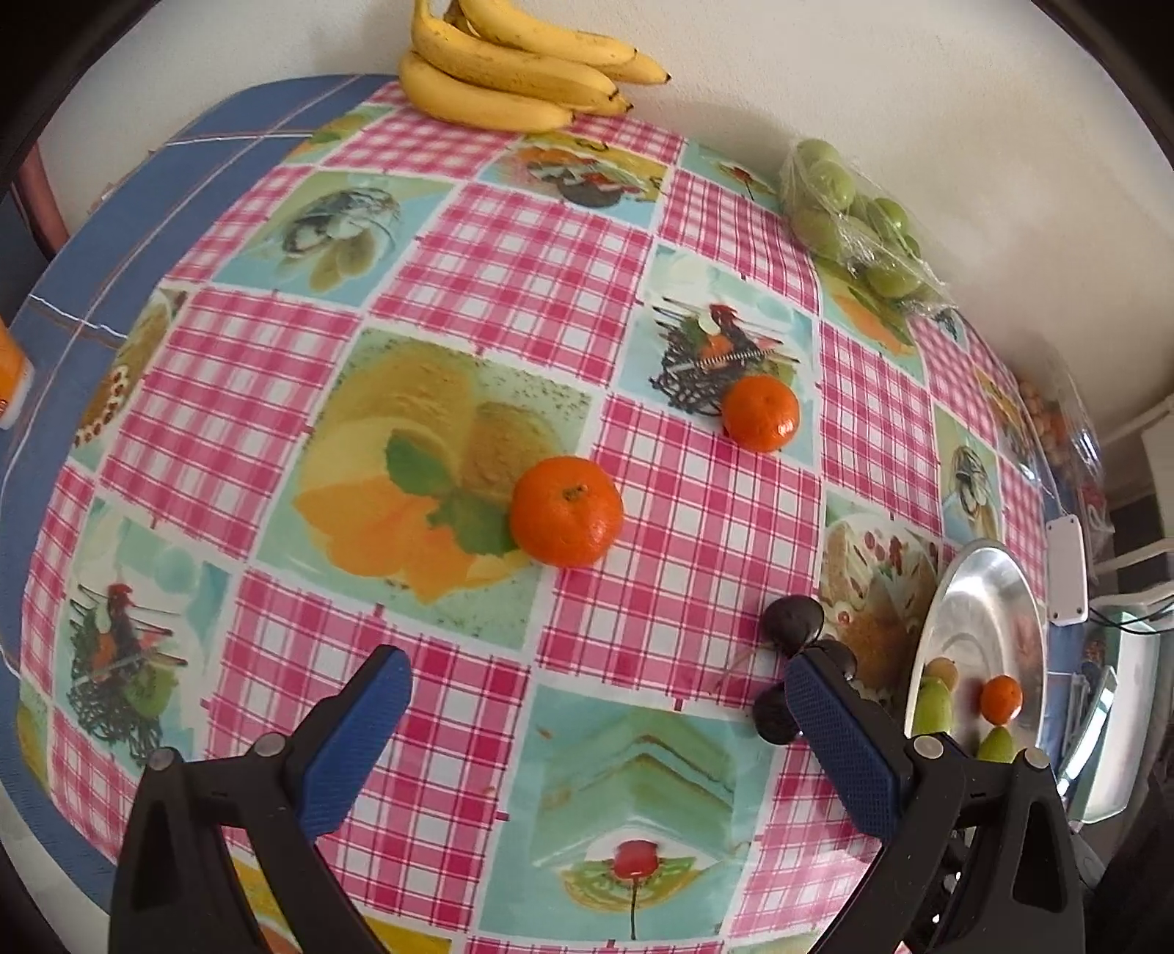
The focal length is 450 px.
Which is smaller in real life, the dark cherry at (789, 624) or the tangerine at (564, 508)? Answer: The dark cherry
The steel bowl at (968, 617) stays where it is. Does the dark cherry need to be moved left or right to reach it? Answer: Right
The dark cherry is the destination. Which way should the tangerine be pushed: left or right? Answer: Right
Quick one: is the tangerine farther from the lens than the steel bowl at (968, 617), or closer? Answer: Closer
